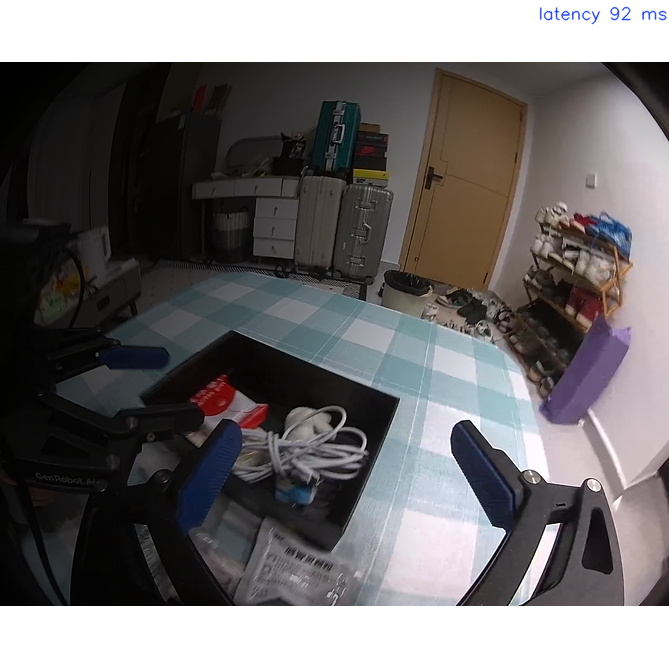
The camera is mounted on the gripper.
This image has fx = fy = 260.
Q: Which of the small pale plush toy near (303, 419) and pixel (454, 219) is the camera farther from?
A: pixel (454, 219)
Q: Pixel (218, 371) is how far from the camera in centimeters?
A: 23.4
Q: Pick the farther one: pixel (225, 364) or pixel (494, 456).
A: pixel (225, 364)
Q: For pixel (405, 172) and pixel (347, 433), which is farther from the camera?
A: pixel (405, 172)
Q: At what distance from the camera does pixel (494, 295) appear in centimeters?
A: 217.7
